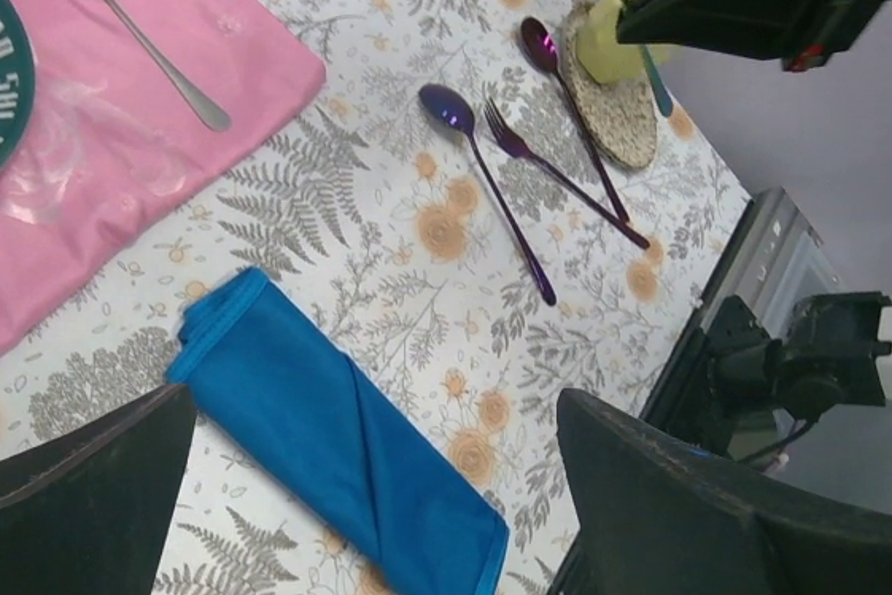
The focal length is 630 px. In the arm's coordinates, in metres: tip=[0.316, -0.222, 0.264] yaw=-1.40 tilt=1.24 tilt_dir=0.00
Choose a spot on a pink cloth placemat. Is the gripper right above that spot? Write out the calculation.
Pink cloth placemat: at (116, 151)
Spot straight below the gripper: (181, 476)
Error right in the image ≈ -0.061 m
Error up in the image ≈ 0.183 m
Image right, in the arm's axes = (cos(yaw), sin(yaw)) = (cos(-1.40), sin(-1.40)) = (0.170, -0.985)
Image up, in the arm's axes = (-sin(yaw), cos(yaw)) = (0.985, 0.170)
Move = error right × image right + error up × image up = -0.061 × (0.170, -0.985) + 0.183 × (0.985, 0.170) = (0.170, 0.091) m
Goal = tip + move = (0.316, -0.222) + (0.170, 0.091) = (0.486, -0.131) m
Distance to move = √(0.170² + 0.091²) = 0.193 m
Lined up (within 0.02 m)? 0.193 ≥ 0.02, so no
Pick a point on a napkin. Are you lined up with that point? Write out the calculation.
Napkin: at (258, 366)
Spot straight below the gripper: (181, 476)
Error right in the image ≈ 0.034 m
Error up in the image ≈ 0.064 m
Image right, in the arm's axes = (cos(yaw), sin(yaw)) = (cos(-1.40), sin(-1.40)) = (0.170, -0.985)
Image up, in the arm's axes = (-sin(yaw), cos(yaw)) = (0.985, 0.170)
Move = error right × image right + error up × image up = 0.034 × (0.170, -0.985) + 0.064 × (0.985, 0.170) = (0.069, -0.023) m
Goal = tip + move = (0.316, -0.222) + (0.069, -0.023) = (0.385, -0.245) m
Distance to move = √(0.069² + (-0.023)²) = 0.073 m
Lined up (within 0.02 m)? 0.073 ≥ 0.02, so no
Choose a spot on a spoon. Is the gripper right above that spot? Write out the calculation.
Spoon: at (439, 101)
Spot straight below the gripper: (181, 476)
Error right in the image ≈ 0.166 m
Error up in the image ≈ 0.301 m
Image right, in the arm's axes = (cos(yaw), sin(yaw)) = (cos(-1.40), sin(-1.40)) = (0.170, -0.985)
Image up, in the arm's axes = (-sin(yaw), cos(yaw)) = (0.985, 0.170)
Move = error right × image right + error up × image up = 0.166 × (0.170, -0.985) + 0.301 × (0.985, 0.170) = (0.325, -0.112) m
Goal = tip + move = (0.316, -0.222) + (0.325, -0.112) = (0.641, -0.334) m
Distance to move = √(0.325² + (-0.112)²) = 0.344 m
Lined up (within 0.02 m)? 0.344 ≥ 0.02, so no
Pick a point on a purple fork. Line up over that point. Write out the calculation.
Purple fork: at (509, 140)
Spot straight below the gripper: (181, 476)
Error right in the image ≈ 0.241 m
Error up in the image ≈ 0.292 m
Image right, in the arm's axes = (cos(yaw), sin(yaw)) = (cos(-1.40), sin(-1.40)) = (0.170, -0.985)
Image up, in the arm's axes = (-sin(yaw), cos(yaw)) = (0.985, 0.170)
Move = error right × image right + error up × image up = 0.241 × (0.170, -0.985) + 0.292 × (0.985, 0.170) = (0.329, -0.188) m
Goal = tip + move = (0.316, -0.222) + (0.329, -0.188) = (0.645, -0.410) m
Distance to move = √(0.329² + (-0.188)²) = 0.379 m
Lined up to begin with (within 0.02 m)? 0.379 ≥ 0.02, so no
